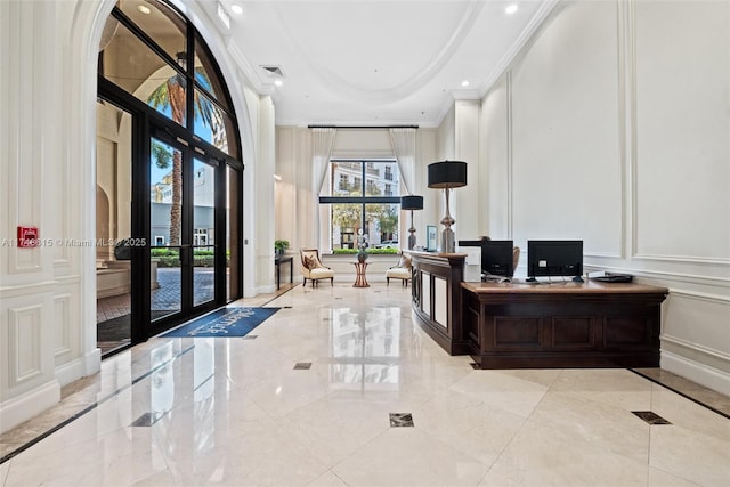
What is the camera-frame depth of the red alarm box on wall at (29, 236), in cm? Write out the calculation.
Opposite edges: (16, 236), (39, 236)
Physical size across the view ≈ 14.6 cm
Size in pixels = 39 - 16 = 23 px
Focal length ≈ 330 px
Distance = focal length * physical size / size in pixels = 330 * 14.6 / 23 = 209.5 cm
